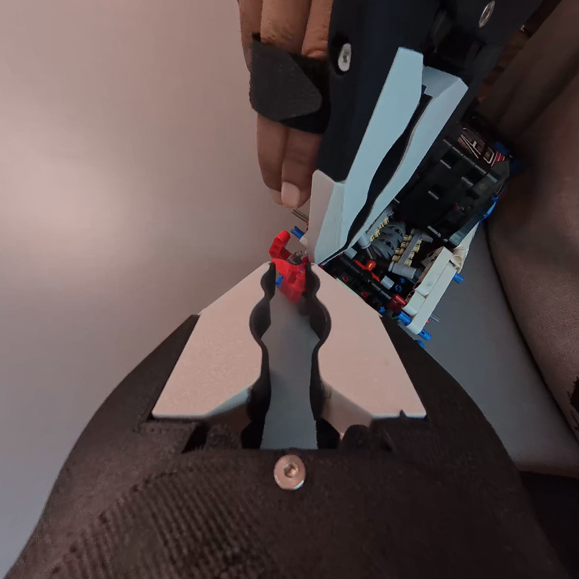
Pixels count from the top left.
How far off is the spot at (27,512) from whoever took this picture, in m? approx. 0.11 meters
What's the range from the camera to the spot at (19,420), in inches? approx. 5 inches
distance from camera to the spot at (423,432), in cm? approx. 6 centimeters
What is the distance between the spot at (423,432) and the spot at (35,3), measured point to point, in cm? approx. 38 centimeters
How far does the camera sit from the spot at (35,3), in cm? approx. 21 centimeters
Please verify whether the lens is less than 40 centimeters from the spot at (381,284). yes
